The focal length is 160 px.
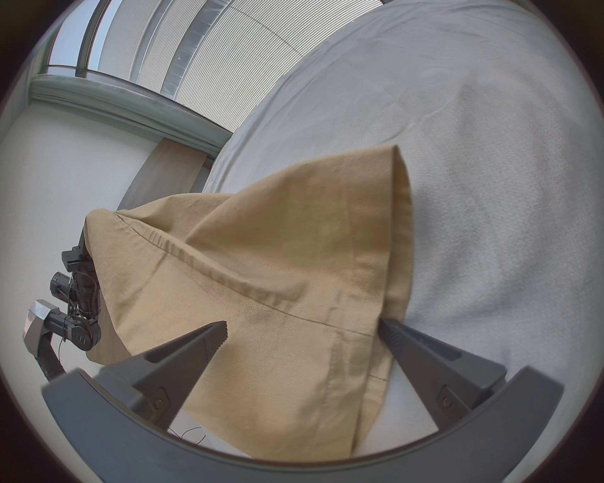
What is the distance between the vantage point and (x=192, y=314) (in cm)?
12.0

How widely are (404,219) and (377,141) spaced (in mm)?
68

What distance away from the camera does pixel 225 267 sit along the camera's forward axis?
0.438 ft

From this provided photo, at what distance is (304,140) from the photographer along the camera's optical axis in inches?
7.29

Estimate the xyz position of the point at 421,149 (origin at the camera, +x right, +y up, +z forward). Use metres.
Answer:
(0.074, 0.057, 0.078)

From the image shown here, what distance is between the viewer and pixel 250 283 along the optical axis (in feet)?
0.393

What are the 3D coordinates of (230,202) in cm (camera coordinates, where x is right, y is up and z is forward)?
(-5.8, 3.2, 12.5)

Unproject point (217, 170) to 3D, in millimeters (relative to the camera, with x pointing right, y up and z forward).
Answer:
(-466, 390, 797)

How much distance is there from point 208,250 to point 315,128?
184 millimetres

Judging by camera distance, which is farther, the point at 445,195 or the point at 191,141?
the point at 191,141

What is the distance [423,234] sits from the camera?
2.75 inches

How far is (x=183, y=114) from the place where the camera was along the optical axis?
0.768m

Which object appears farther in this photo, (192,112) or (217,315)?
(192,112)

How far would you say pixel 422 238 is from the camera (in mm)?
70

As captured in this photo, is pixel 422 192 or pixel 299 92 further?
pixel 299 92

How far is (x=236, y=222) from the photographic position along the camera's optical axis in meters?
0.122

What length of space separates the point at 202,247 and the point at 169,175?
1.167 metres

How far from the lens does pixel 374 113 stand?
0.368ft

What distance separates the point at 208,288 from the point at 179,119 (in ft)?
4.299

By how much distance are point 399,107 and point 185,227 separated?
0.850ft

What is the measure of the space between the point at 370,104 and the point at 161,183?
123.2 cm

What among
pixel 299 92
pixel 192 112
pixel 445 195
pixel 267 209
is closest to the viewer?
pixel 445 195

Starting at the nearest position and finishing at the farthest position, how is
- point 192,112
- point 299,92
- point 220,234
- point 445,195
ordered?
point 445,195, point 220,234, point 299,92, point 192,112
